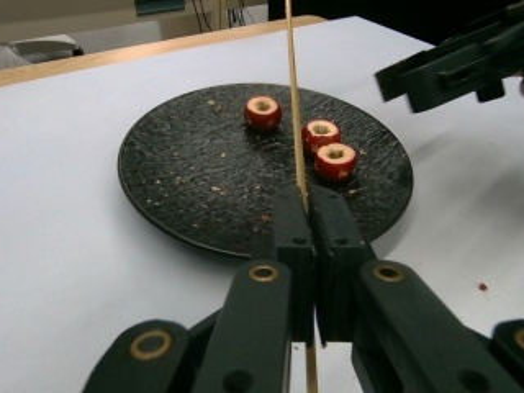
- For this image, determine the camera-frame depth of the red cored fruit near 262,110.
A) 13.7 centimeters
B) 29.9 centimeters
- B
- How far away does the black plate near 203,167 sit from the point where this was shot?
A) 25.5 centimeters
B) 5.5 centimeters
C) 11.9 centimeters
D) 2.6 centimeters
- A
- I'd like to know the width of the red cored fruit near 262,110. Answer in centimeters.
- 2.9 centimeters
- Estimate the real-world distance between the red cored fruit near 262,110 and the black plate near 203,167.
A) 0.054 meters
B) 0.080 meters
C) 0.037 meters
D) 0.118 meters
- B
